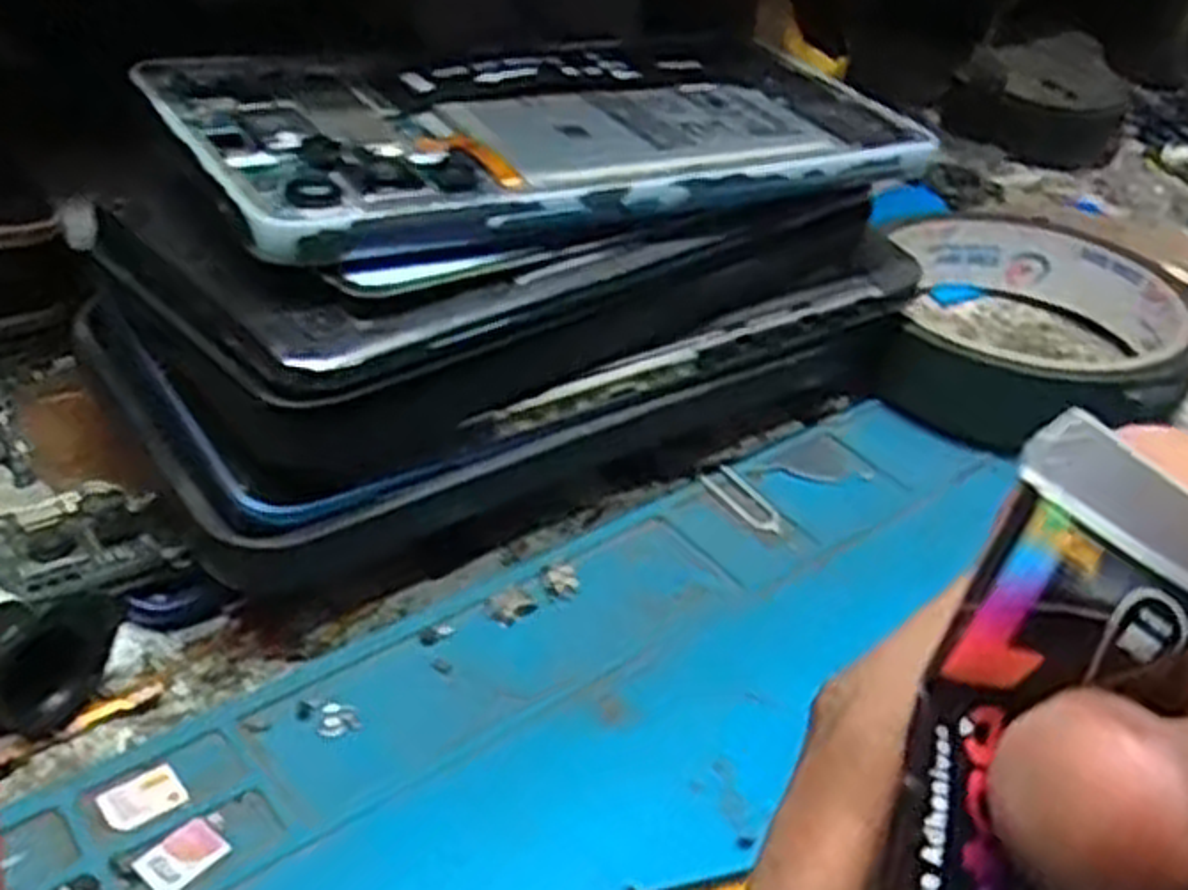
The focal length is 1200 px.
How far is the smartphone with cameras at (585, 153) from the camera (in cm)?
24.5
